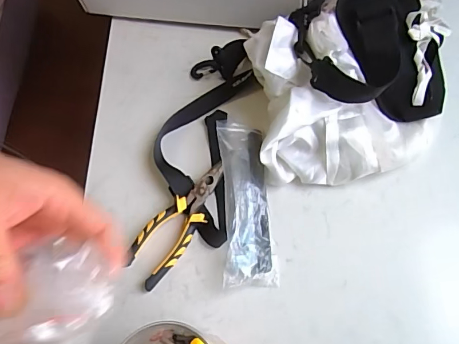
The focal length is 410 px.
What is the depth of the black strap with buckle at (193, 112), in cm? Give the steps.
Opposite edges: (240, 38), (205, 242)
Physical span across the view ≈ 27.9 cm
Apparent span = √((240 - 205)² + (242 - 38)²) = 207 px
Distance = focal length × physical span / apparent span = 410 × 27.9 / 207 = 55.3 cm
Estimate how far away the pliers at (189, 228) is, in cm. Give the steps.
Opposite edges: (221, 162), (146, 291)
Physical span across the view ≈ 18.6 cm
Apparent span = √((221 - 146)² + (291 - 162)²) = 149 px
Distance = focal length × physical span / apparent span = 410 × 18.6 / 149 = 51.2 cm
